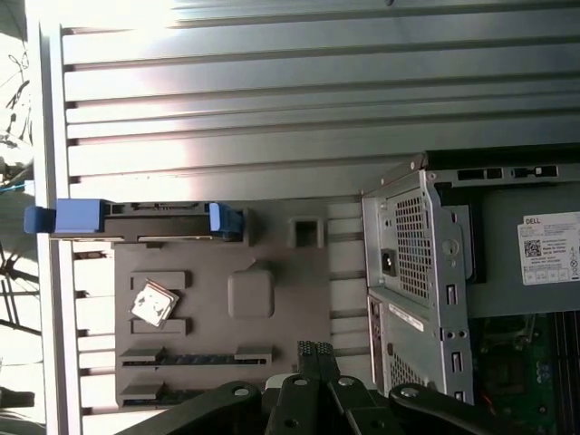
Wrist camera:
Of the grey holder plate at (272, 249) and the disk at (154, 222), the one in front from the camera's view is the disk.
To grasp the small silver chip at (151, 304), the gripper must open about 1.5 inches.
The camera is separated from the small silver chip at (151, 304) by 13.7 inches.
